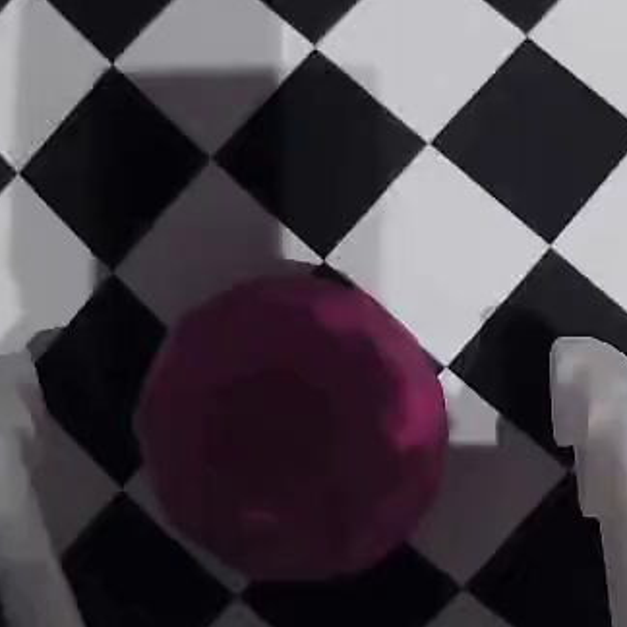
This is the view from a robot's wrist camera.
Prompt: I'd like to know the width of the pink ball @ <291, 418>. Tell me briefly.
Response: Maybe 1.3 inches.

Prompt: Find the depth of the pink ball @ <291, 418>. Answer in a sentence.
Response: Its depth is about 3.9 inches.

